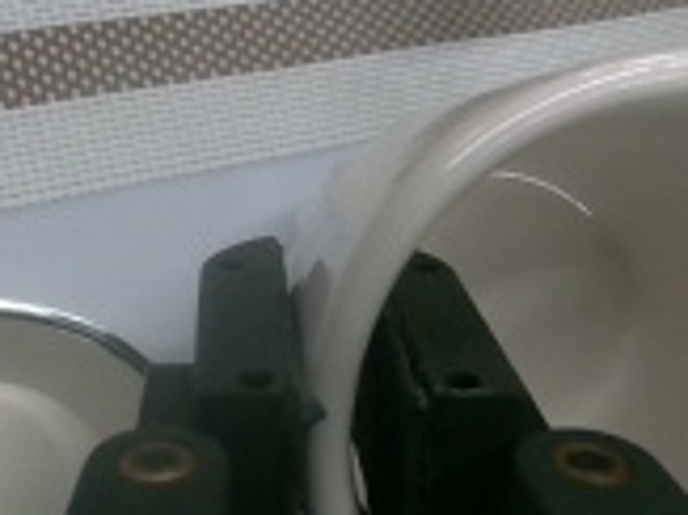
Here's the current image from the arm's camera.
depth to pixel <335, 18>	16 cm.
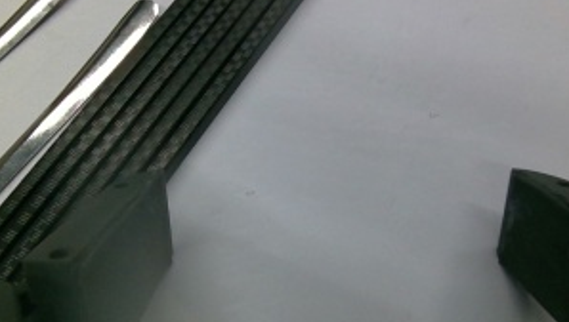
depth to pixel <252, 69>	13 cm.
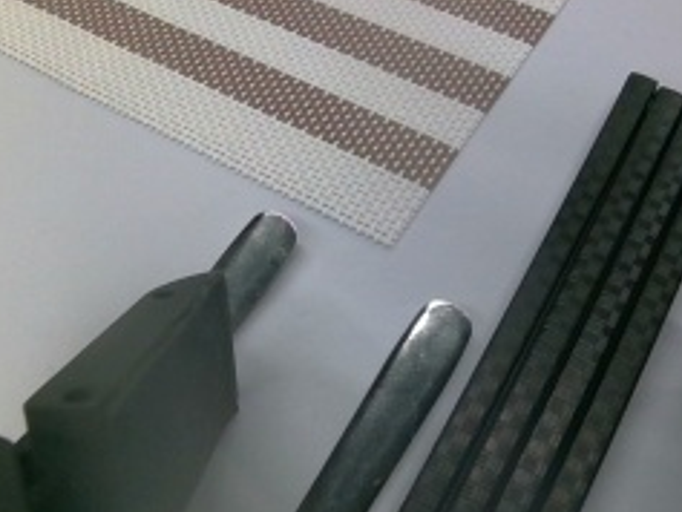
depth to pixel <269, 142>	13 cm.
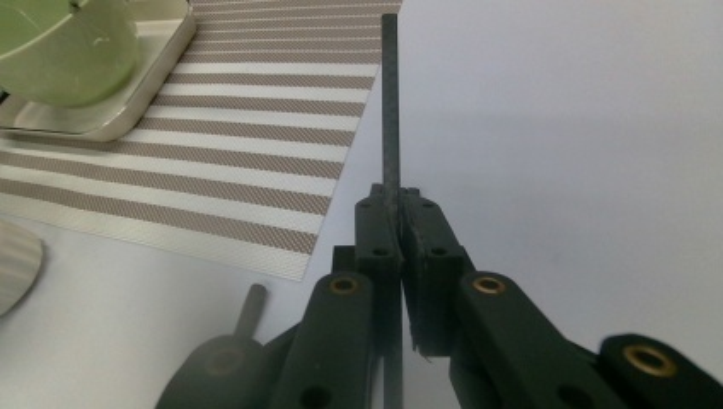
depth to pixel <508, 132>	20 cm.
